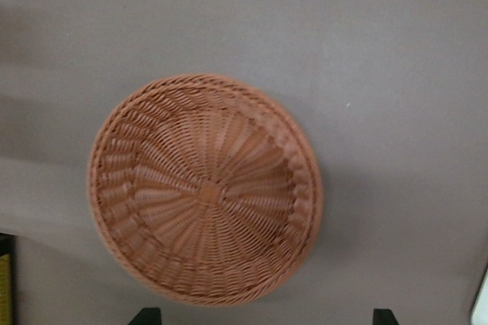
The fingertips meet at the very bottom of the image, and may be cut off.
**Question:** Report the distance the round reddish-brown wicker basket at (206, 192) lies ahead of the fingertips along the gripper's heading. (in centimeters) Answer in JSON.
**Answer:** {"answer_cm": 32.4}

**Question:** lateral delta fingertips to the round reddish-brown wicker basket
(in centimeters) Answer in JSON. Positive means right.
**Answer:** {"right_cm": -10.7}

